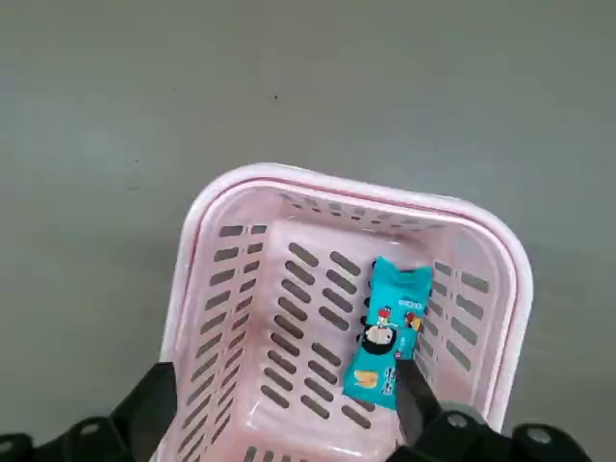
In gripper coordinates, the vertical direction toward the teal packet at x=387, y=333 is down.
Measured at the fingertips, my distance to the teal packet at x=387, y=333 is 188 millimeters.
